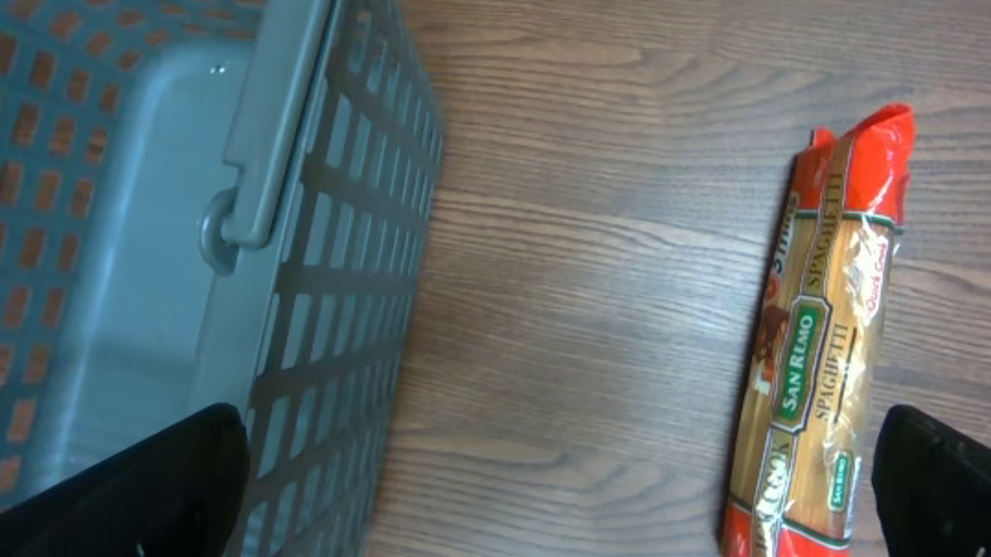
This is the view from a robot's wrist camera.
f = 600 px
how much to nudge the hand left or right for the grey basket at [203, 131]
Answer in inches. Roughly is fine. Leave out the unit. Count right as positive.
-10
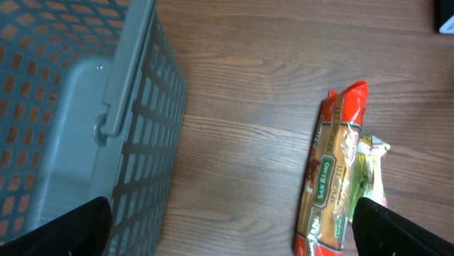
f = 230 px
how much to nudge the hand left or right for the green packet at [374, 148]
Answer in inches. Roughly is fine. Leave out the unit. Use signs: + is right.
9
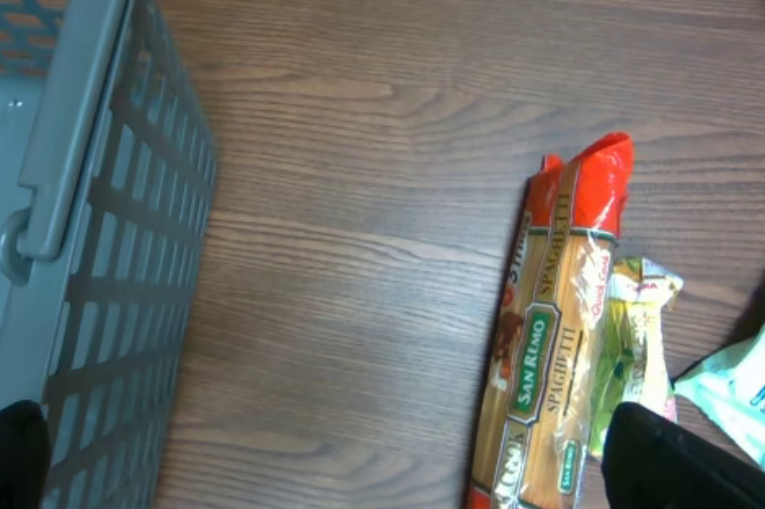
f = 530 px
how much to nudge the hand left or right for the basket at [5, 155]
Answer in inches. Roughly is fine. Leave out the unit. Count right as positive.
-10
